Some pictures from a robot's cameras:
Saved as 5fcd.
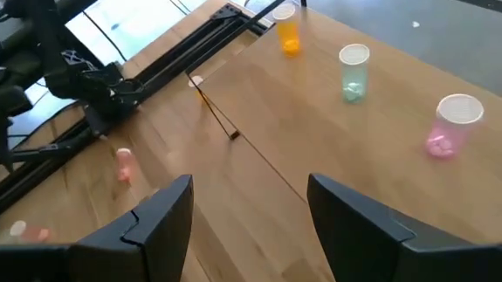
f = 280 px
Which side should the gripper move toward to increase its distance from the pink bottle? Left
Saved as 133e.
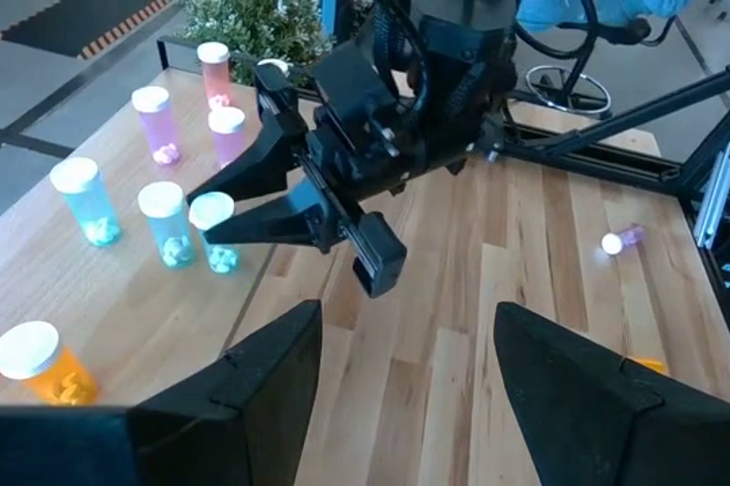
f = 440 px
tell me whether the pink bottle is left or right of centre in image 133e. Left
